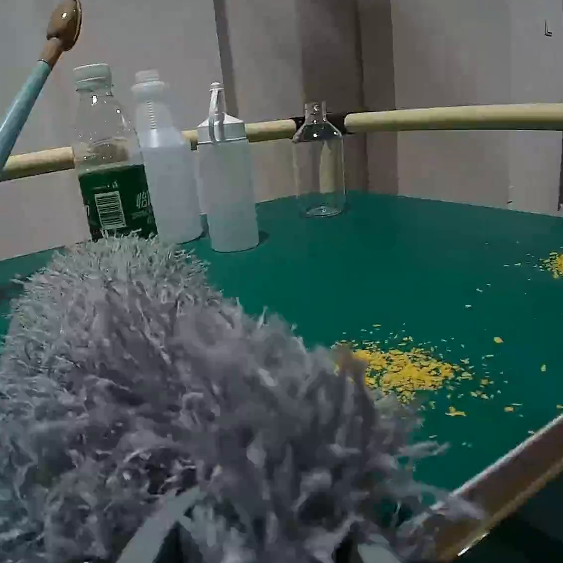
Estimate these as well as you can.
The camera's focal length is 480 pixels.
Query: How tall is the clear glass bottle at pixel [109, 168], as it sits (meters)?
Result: 0.173
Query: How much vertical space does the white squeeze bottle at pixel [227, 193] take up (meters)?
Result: 0.141
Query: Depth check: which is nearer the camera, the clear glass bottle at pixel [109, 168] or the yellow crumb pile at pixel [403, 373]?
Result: yellow crumb pile
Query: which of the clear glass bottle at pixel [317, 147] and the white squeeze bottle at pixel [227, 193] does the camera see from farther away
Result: clear glass bottle
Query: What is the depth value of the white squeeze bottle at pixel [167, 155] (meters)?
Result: 0.505
